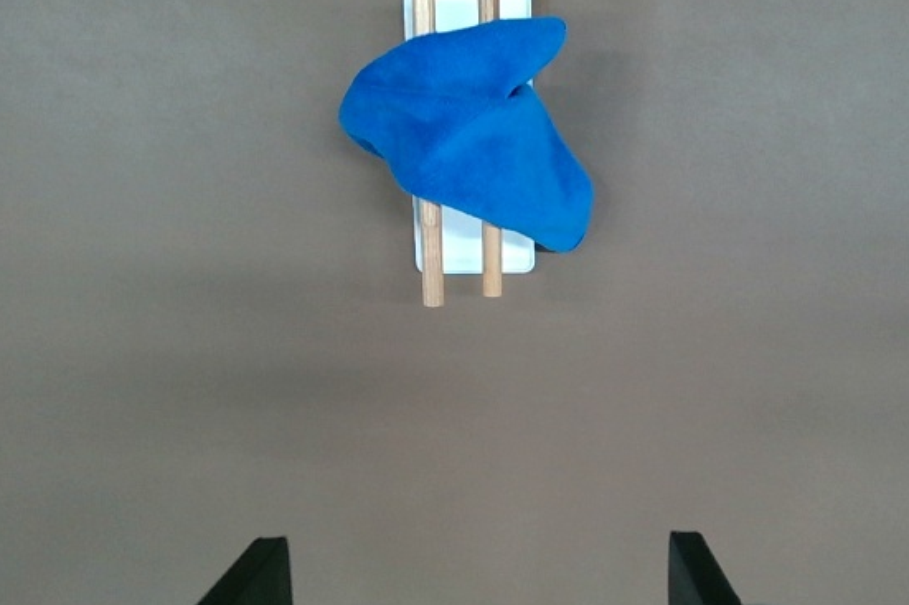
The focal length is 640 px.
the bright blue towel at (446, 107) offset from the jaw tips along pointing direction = 264 mm.
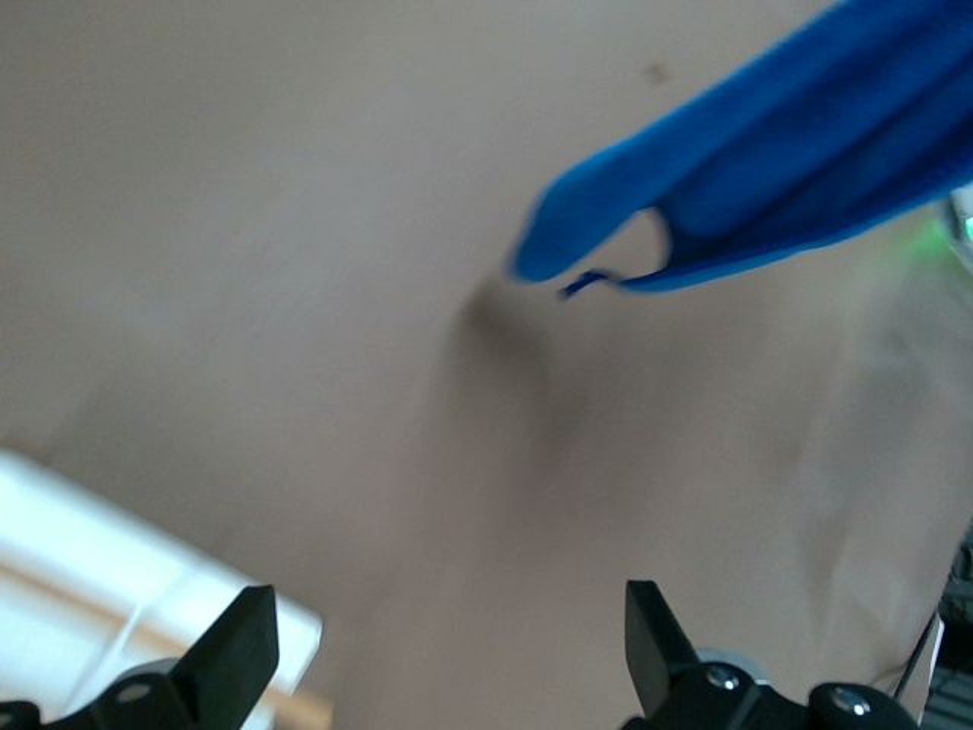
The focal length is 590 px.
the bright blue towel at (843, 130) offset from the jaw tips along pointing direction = 175 mm.
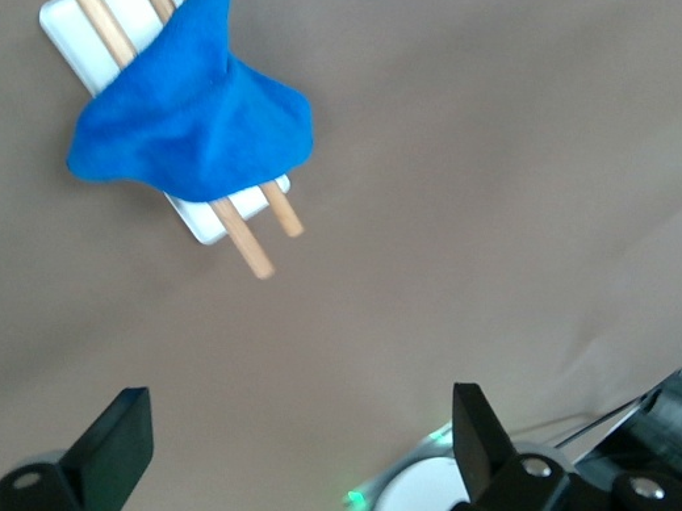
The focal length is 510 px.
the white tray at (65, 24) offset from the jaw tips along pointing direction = 258 mm.
